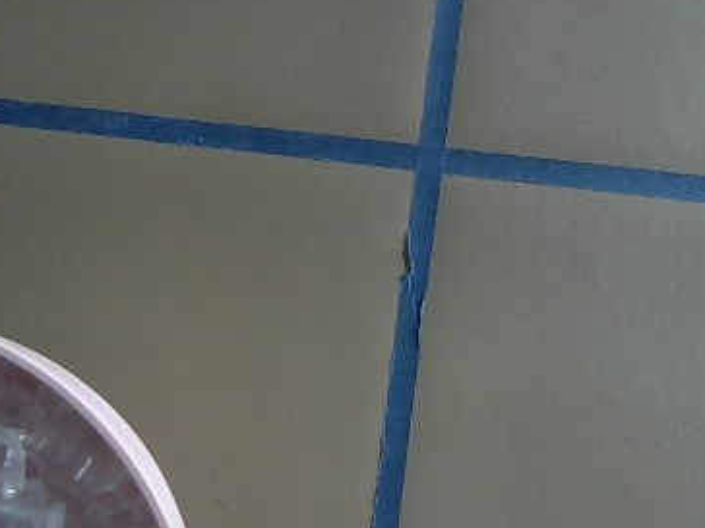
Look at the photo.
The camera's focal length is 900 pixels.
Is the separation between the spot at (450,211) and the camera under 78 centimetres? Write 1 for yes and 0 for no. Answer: 1
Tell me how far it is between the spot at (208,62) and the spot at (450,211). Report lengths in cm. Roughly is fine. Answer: ~11 centimetres
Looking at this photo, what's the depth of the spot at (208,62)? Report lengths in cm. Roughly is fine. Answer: ~34 centimetres
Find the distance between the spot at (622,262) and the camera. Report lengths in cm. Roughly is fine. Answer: ~34 centimetres
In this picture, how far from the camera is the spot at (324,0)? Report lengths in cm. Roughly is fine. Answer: ~34 centimetres
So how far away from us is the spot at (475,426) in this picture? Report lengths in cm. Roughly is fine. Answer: ~34 centimetres
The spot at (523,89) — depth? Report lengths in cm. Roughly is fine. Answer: ~34 centimetres
